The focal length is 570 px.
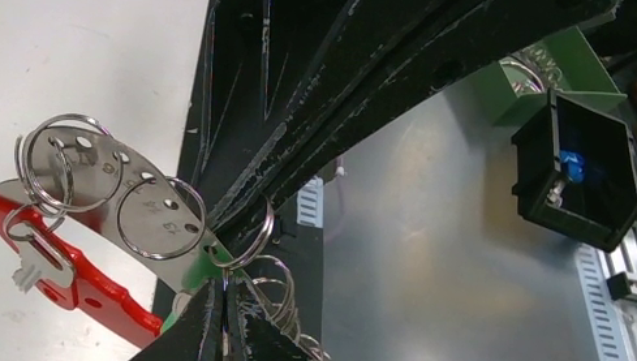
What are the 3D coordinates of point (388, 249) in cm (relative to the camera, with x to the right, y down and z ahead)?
(7.5, 7.7, 63.6)

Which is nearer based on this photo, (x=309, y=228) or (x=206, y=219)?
(x=206, y=219)

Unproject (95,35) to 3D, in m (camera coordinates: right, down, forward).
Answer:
(-0.262, -0.170, 0.645)

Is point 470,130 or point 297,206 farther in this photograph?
point 470,130

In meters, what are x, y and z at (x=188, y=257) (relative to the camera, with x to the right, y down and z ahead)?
(-0.036, 0.021, 0.150)

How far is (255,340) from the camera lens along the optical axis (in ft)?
0.31

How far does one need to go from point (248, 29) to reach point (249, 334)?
10.8 centimetres

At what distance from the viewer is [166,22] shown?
697mm

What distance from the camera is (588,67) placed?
0.89m

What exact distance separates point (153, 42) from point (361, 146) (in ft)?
0.93

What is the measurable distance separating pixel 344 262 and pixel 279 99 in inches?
18.30

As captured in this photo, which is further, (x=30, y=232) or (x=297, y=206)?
(x=297, y=206)

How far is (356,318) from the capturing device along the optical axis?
22.54 inches

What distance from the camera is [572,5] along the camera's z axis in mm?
147

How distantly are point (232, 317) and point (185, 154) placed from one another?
51.0 cm

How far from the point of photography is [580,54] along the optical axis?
899mm

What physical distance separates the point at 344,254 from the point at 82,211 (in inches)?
19.30

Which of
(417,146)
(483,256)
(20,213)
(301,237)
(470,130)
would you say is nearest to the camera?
(20,213)

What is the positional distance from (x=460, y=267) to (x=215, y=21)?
1.777 ft

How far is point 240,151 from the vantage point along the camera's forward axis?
0.15 meters

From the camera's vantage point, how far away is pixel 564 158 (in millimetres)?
807

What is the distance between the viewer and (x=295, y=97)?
14.5 centimetres

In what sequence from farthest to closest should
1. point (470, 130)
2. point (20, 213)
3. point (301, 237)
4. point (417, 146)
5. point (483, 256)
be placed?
point (470, 130) > point (417, 146) > point (483, 256) > point (301, 237) > point (20, 213)
